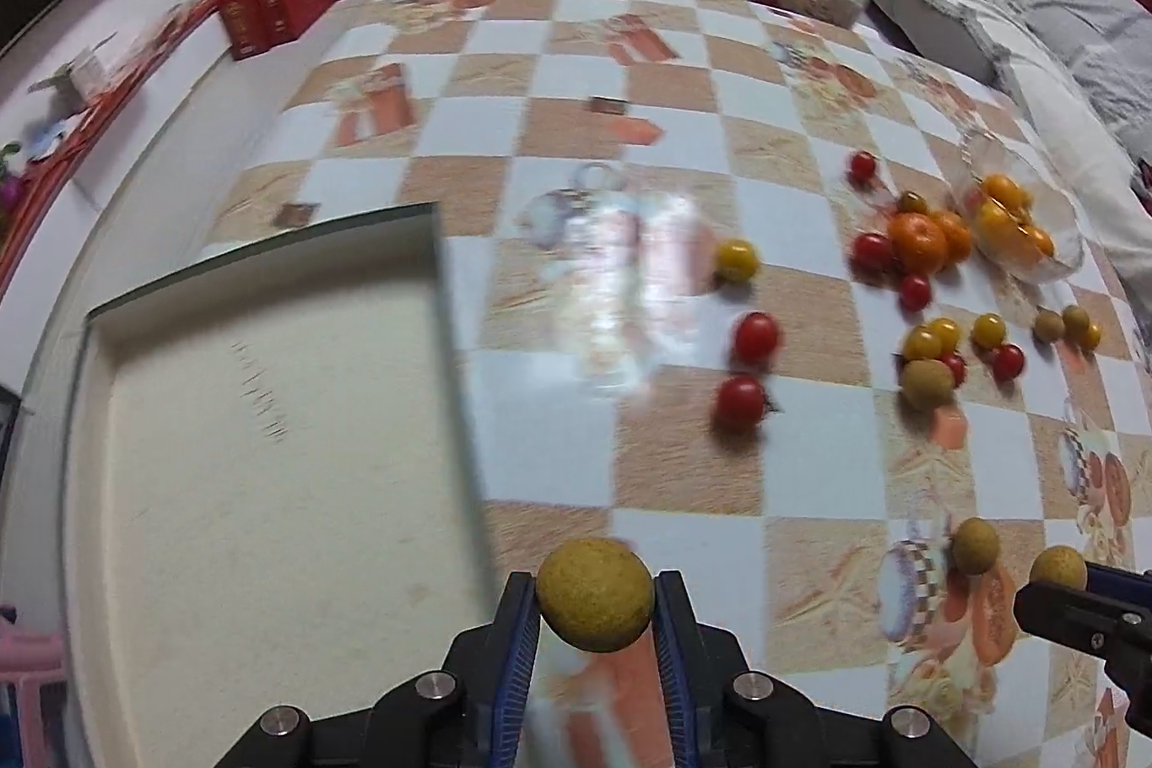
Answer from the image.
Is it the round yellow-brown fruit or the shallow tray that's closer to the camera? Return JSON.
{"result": "round yellow-brown fruit"}
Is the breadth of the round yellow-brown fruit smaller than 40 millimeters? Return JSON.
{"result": true}
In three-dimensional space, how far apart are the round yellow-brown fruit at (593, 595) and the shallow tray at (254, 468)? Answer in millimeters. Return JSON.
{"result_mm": 170}
